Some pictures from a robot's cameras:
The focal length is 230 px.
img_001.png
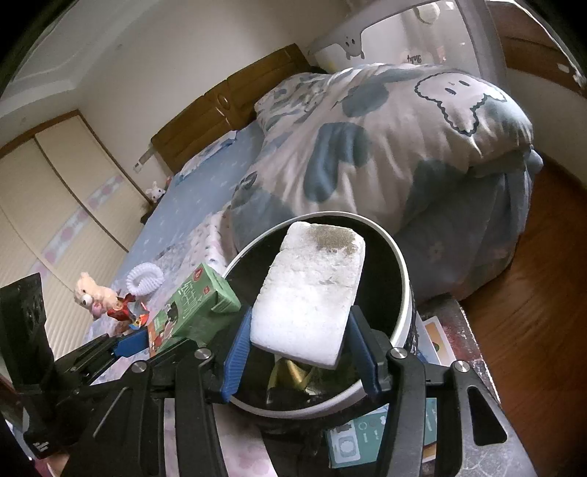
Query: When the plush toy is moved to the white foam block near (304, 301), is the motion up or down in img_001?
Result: down
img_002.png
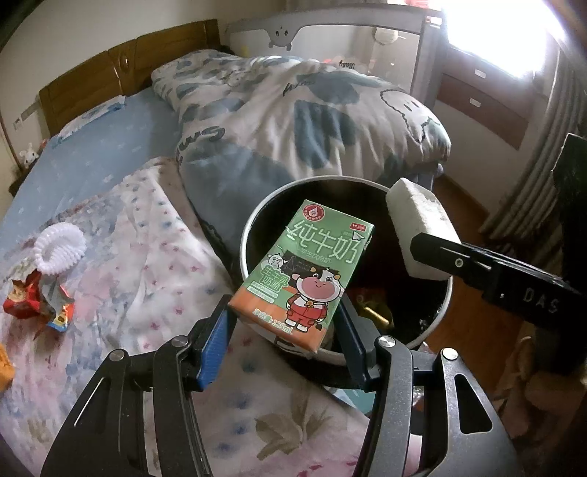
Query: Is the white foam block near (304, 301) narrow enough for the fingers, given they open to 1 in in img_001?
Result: no
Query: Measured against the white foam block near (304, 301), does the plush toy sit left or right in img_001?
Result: left
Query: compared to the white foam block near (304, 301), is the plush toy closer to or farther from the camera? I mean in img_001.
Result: farther
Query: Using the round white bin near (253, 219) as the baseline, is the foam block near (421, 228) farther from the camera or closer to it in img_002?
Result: closer
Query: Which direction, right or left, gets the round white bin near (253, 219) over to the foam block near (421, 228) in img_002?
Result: right
